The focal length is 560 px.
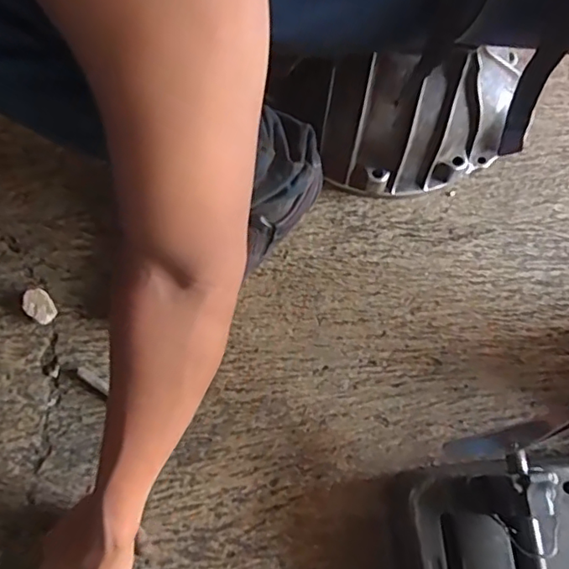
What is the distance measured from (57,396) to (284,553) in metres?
0.29

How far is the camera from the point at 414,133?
0.60 metres

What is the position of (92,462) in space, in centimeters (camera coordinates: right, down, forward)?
(-19.8, 18.5, 58.0)

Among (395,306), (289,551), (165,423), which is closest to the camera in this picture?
(165,423)

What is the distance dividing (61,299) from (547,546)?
0.54m

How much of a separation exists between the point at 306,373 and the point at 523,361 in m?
0.24

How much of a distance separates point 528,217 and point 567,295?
103mm

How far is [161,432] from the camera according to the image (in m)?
0.42

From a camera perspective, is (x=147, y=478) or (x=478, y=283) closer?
(x=147, y=478)

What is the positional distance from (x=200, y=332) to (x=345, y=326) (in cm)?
27.4

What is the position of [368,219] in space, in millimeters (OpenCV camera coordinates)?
(101, -78, 675)

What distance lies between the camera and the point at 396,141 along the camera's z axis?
61.4 centimetres

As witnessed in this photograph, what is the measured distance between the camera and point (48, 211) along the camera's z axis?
2.177ft

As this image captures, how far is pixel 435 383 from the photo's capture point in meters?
0.62

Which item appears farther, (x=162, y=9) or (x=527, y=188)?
(x=527, y=188)

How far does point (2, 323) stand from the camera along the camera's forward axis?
626 millimetres

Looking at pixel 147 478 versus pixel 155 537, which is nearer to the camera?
pixel 147 478

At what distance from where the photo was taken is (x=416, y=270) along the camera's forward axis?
657 mm

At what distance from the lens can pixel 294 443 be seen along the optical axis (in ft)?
1.94

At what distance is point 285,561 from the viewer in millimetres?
556

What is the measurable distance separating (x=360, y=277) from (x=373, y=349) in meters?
0.09

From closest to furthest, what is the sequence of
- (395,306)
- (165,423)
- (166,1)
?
(166,1) < (165,423) < (395,306)

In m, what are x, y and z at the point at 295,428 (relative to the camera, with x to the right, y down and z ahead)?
(0.012, 0.154, 0.597)
